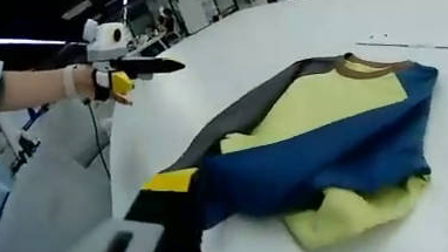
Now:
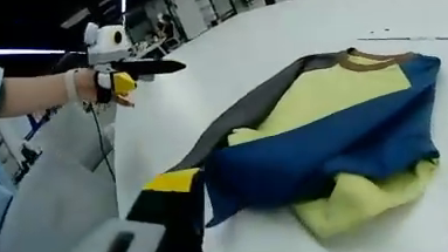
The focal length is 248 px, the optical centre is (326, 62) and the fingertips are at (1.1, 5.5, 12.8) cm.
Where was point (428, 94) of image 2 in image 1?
[423, 106]
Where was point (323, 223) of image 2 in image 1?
[310, 234]
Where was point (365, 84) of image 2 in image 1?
[361, 93]
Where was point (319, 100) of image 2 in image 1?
[314, 106]
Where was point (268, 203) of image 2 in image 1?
[258, 211]
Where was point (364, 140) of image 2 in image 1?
[356, 152]
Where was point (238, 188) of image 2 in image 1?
[229, 195]
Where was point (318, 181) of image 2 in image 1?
[308, 193]
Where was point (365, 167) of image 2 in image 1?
[355, 180]
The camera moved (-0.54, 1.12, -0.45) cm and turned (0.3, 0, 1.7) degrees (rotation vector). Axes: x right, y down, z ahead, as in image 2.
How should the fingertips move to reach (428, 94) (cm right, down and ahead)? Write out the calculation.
Match in image 1: (423, 106)
Lens distortion: too large to triangulate
Depth ≈ 26.1 cm
Right of the camera ≈ 11.6 cm
Down from the camera ≈ 3.6 cm
Offset = (right, down, depth) - fingertips = (11.6, 3.6, 26.1) - (1.1, 5.5, 12.8) = (10.5, -1.9, 13.3) cm
If I closed now, would that point be between the fingertips? no
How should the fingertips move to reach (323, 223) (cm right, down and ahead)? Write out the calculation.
Match in image 1: (310, 234)
Lens distortion: too large to triangulate
Depth ≈ 16.5 cm
Right of the camera ≈ -0.2 cm
Down from the camera ≈ 12.6 cm
Offset = (right, down, depth) - fingertips = (-0.2, 12.6, 16.5) - (1.1, 5.5, 12.8) = (-1.3, 7.1, 3.7) cm
If I closed now, would that point be between the fingertips? no
